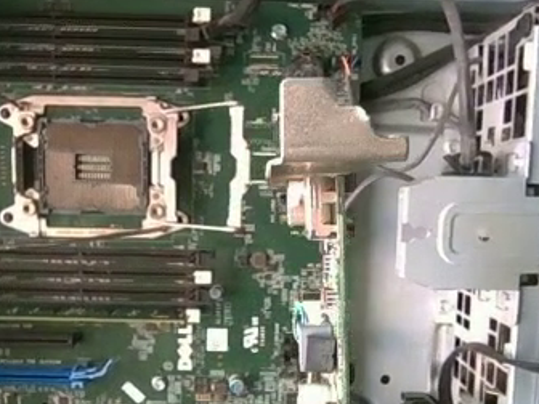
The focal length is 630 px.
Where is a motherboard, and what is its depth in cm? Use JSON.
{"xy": [87, 271], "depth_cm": 34.8}
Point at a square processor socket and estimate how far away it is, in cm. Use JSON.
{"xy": [93, 162], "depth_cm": 34.2}
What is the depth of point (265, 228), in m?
0.35
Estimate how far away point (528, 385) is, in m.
0.29
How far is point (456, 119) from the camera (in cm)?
35.6
